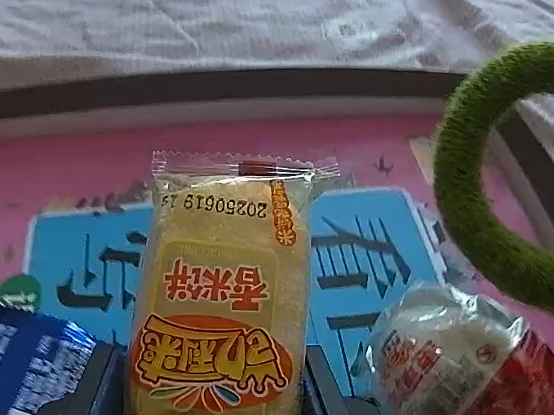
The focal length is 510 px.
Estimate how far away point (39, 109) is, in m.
0.23
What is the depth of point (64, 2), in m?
0.32
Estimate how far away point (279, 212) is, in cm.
12.4
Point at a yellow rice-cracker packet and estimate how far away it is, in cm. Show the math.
Pixel: (213, 370)
Opposite edges: (134, 326), (303, 348)
Size in pixels = √((303 - 134)² + (348 - 326)²) = 170 px
Real size ≈ 3.8 cm
Depth = focal length × real size / size in pixels = 510 × 3.8 / 170 = 11.4 cm
